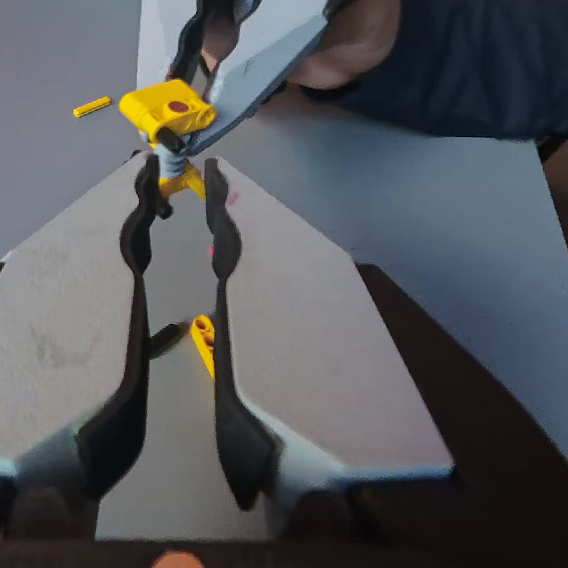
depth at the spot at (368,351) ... 0.08 m.
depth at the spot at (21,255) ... 0.09 m.
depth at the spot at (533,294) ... 0.31 m.
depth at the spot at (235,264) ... 0.10 m.
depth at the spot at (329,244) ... 0.10 m.
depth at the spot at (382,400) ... 0.08 m.
